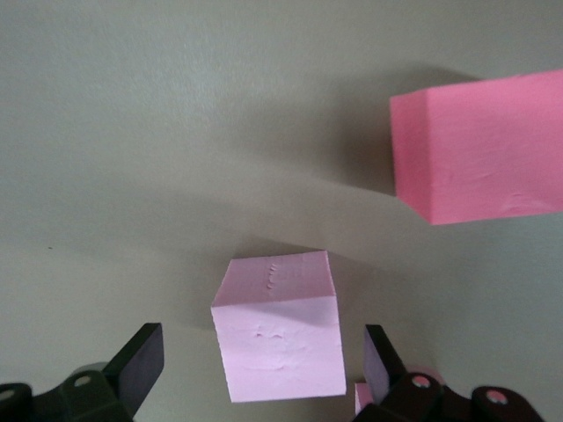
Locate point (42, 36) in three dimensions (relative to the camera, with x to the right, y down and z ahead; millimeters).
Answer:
(-138, -102, 194)

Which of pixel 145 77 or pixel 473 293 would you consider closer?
pixel 145 77

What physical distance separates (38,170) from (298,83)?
0.569 feet

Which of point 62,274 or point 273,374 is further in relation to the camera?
point 62,274

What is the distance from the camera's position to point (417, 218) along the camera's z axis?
8.40 inches

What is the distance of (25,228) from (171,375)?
0.147m

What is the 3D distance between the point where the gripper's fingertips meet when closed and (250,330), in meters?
0.012

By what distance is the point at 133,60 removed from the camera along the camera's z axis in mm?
195

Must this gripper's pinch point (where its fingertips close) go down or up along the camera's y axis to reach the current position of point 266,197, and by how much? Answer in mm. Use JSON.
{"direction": "up", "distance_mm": 73}

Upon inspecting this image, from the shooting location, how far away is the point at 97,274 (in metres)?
0.235

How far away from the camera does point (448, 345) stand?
0.237 metres

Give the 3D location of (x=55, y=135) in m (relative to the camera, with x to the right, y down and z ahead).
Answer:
(-0.141, -0.049, 0.209)

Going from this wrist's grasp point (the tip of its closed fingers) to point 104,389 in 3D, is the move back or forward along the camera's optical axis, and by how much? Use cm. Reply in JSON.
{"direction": "back", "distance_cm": 6.5}

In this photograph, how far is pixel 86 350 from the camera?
25.3 cm

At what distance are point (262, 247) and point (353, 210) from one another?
63mm

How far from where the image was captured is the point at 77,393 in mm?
98

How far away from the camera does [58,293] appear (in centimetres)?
24.1

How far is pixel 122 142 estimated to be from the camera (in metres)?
0.209

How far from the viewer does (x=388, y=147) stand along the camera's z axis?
7.95 inches

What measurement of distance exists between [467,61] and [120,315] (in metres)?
0.275

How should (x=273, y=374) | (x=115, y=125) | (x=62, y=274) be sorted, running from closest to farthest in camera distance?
(x=273, y=374)
(x=115, y=125)
(x=62, y=274)

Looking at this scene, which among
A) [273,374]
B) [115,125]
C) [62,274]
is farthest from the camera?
[62,274]

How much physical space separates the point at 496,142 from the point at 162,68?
17.7 cm

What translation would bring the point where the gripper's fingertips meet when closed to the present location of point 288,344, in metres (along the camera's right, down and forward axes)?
(0.012, 0.004, 0.011)

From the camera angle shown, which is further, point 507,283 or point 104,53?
point 507,283

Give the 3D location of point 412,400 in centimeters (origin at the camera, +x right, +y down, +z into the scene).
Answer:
(3.6, 5.3, 9.6)

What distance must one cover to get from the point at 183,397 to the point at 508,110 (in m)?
0.280
